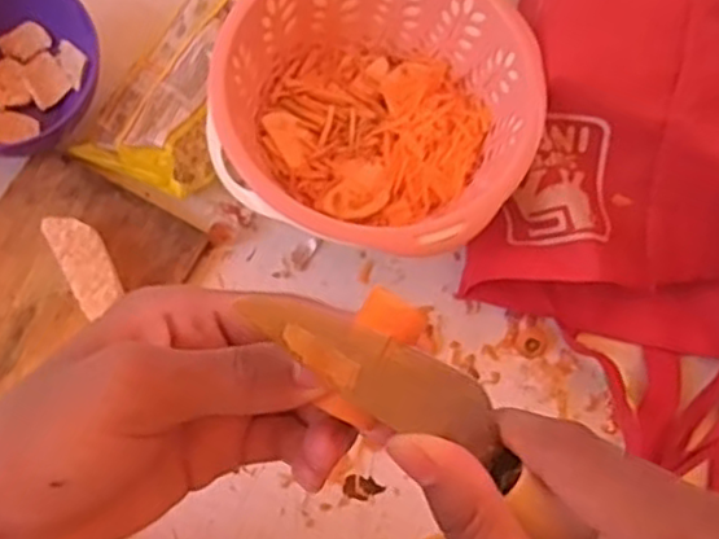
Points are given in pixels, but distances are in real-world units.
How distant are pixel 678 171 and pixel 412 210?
0.20 meters

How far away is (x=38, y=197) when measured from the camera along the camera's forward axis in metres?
0.68

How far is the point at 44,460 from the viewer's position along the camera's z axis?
8.36 inches

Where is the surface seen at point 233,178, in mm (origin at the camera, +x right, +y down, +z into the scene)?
(-93, -67, 629)

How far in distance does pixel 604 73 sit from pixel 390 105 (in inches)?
6.53

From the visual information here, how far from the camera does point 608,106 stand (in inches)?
26.01

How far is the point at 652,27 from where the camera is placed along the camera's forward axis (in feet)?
2.12

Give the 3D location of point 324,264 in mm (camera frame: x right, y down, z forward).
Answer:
(-29, -3, 698)

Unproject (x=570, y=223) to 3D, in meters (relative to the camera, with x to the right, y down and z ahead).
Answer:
(0.157, -0.034, 0.655)

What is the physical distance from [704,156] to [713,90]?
0.05 metres

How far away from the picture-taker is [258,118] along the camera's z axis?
27.36 inches

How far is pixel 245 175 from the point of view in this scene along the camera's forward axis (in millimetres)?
628

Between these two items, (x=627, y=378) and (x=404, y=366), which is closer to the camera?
(x=404, y=366)

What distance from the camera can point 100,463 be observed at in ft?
0.71

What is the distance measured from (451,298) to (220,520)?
0.839ft

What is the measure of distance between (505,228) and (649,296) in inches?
5.21

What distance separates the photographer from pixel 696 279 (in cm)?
70.7

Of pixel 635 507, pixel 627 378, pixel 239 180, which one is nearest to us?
pixel 635 507

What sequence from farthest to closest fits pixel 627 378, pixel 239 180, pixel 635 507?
pixel 627 378, pixel 239 180, pixel 635 507

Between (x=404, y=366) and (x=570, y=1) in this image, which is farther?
(x=570, y=1)

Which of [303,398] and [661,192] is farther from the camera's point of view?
[661,192]

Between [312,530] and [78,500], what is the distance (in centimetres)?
43.6

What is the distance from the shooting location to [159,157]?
2.188 feet
